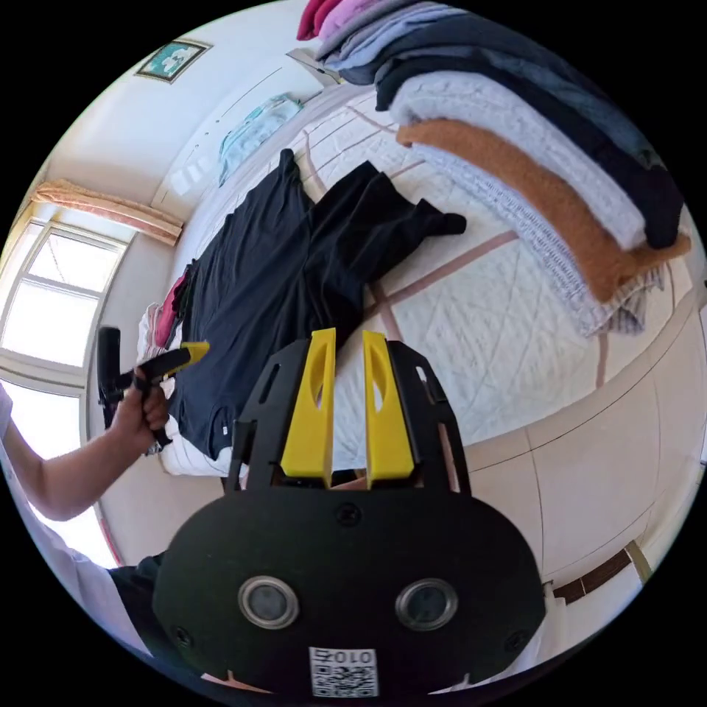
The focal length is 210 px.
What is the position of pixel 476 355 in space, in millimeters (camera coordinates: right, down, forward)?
(112, -6, 172)

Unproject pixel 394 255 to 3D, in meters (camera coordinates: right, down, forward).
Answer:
(0.043, -0.114, 0.203)

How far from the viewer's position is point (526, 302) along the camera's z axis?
142 mm

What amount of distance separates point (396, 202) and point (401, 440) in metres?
0.271

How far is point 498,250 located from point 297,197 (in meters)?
0.360

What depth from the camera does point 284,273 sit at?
298 mm

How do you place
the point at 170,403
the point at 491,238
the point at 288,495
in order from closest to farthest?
the point at 288,495, the point at 491,238, the point at 170,403

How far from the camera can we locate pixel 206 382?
16.37 inches

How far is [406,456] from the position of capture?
6.4 cm

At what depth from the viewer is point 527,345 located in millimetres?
141

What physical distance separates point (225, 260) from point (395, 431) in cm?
59.2

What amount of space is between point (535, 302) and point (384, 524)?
7.92 inches

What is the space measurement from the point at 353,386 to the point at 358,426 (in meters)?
0.050

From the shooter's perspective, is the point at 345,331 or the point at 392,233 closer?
the point at 392,233

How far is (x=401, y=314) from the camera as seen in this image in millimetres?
216

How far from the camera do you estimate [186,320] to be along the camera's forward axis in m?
0.567

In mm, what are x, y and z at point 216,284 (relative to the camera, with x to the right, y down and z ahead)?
(-358, -200, 447)

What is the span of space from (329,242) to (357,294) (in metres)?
0.103

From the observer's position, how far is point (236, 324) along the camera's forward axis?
0.359m

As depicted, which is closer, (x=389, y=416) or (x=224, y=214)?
(x=389, y=416)

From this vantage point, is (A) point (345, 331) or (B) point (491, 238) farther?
(A) point (345, 331)

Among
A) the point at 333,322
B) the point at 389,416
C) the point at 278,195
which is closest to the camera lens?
the point at 389,416

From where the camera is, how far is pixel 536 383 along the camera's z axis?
138 mm
